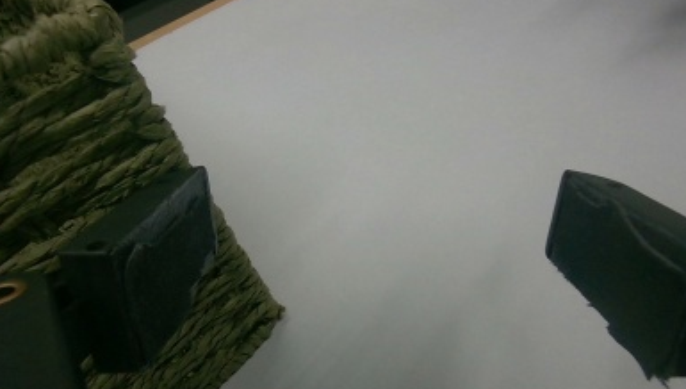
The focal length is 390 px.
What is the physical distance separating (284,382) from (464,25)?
0.285 meters

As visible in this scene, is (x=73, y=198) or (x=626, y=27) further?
(x=626, y=27)

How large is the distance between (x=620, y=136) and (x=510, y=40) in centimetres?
11.9

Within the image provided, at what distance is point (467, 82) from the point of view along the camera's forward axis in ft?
0.809

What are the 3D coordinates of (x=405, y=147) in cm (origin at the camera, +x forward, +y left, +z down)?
(21.4, -3.5, -2.6)

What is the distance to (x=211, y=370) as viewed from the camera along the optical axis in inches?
5.22

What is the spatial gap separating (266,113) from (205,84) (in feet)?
0.266

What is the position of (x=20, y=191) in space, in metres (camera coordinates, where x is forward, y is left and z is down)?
(0.074, 0.061, 0.000)

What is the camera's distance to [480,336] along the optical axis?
135 millimetres

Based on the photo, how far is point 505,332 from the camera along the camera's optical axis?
13.4 cm

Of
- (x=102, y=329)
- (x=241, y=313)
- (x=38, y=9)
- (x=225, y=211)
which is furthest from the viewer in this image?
(x=225, y=211)

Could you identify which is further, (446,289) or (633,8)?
(633,8)

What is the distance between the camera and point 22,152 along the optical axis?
7.3 centimetres

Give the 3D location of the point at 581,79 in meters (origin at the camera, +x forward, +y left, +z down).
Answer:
(0.227, -0.143, -0.069)

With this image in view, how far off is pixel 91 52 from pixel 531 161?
0.597ft

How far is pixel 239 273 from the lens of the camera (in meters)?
0.128

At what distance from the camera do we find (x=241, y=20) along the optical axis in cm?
40.1

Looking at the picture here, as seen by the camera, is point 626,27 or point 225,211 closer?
point 225,211

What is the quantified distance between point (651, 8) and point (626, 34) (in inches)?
1.68

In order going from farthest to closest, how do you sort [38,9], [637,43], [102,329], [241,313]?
[637,43], [241,313], [38,9], [102,329]

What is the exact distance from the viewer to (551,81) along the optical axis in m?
0.232

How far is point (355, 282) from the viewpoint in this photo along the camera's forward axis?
0.524 feet

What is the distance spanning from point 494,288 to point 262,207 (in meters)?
0.117
